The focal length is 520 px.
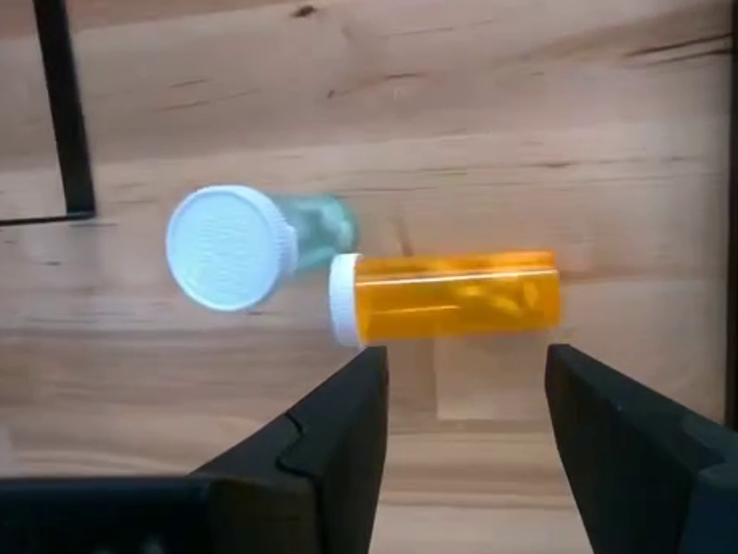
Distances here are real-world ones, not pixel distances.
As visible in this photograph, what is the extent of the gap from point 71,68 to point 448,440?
180mm

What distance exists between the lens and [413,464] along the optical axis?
177mm

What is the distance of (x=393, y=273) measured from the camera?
148 millimetres

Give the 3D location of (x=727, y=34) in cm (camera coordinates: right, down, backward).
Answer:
(9.9, -6.7, -13.2)

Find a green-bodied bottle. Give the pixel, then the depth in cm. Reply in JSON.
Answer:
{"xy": [238, 243], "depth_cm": 11.0}

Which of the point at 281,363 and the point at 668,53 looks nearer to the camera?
the point at 668,53

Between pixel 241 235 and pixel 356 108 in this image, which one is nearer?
pixel 241 235

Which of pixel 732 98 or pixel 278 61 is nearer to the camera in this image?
pixel 732 98

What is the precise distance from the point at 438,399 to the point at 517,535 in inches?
2.13

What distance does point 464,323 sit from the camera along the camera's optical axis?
147 mm

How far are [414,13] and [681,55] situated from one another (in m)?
0.078

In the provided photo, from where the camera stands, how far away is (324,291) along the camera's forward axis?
0.577 feet

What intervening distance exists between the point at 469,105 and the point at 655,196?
2.41 inches

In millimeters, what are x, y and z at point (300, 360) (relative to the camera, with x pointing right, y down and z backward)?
(-23, 29, -182)

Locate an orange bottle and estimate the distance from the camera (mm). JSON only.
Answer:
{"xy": [448, 296], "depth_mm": 145}

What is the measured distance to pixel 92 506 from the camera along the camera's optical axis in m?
0.037

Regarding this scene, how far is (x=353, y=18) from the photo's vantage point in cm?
16.0

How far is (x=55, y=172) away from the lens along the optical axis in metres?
0.196

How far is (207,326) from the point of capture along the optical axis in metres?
0.190
